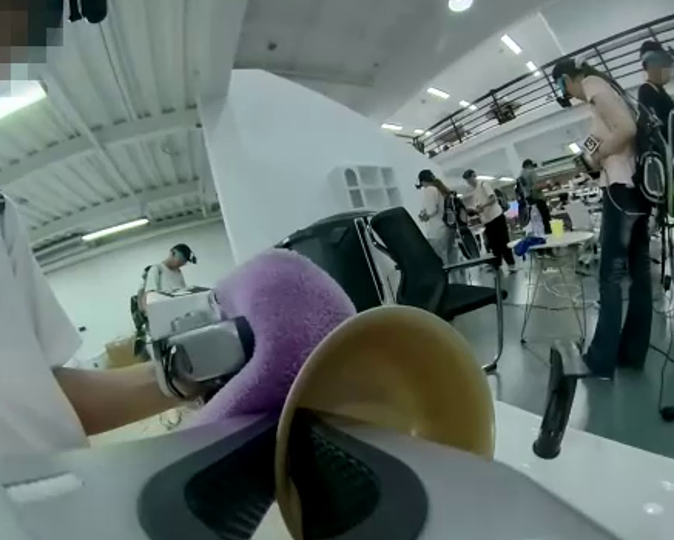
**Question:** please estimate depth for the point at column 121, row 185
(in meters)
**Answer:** about 2.546 meters

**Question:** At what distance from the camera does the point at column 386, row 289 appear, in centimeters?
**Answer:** about 168.4 centimeters

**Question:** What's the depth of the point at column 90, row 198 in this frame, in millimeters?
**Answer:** about 2356 millimeters

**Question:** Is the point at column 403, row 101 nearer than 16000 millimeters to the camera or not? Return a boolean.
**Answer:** true

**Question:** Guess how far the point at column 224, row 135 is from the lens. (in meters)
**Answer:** about 1.685 meters

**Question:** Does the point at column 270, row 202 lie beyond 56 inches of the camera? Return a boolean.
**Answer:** true

